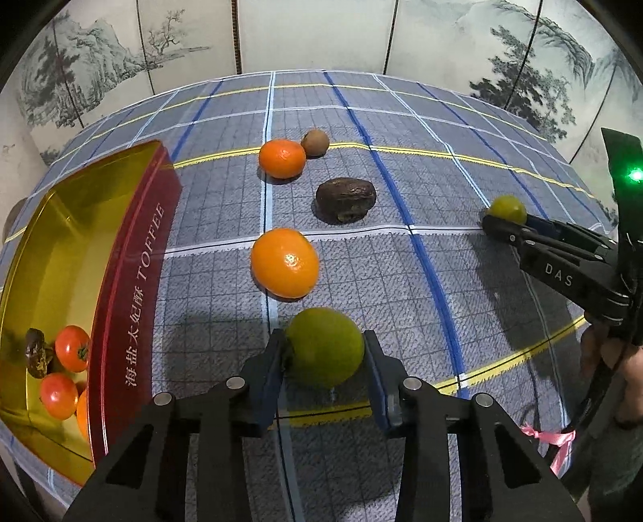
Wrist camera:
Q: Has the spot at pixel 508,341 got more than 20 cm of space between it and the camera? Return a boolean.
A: false
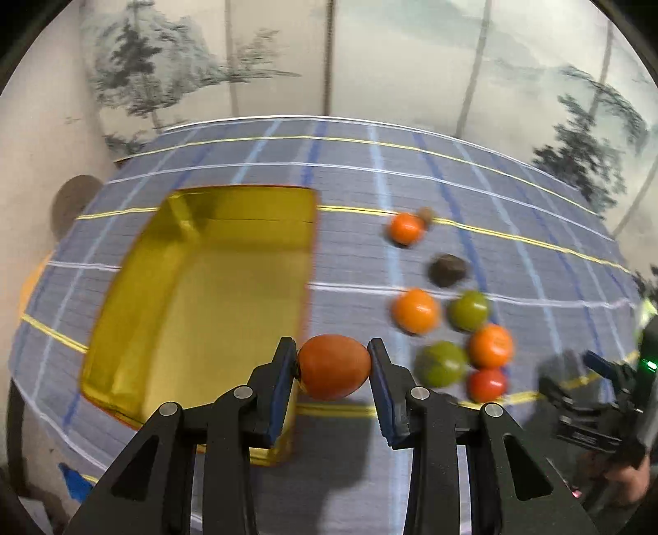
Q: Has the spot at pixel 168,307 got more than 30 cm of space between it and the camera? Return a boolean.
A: false
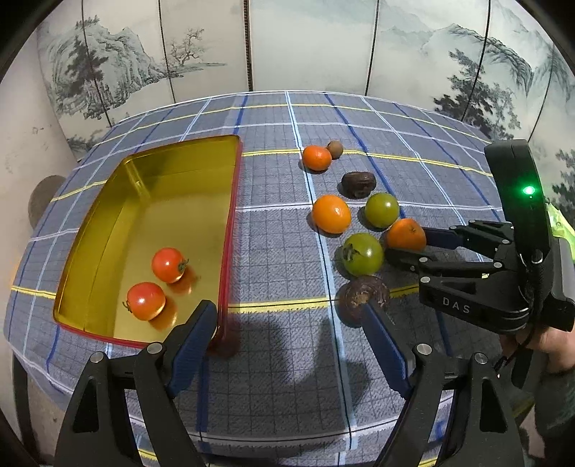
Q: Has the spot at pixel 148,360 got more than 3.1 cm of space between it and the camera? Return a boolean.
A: true
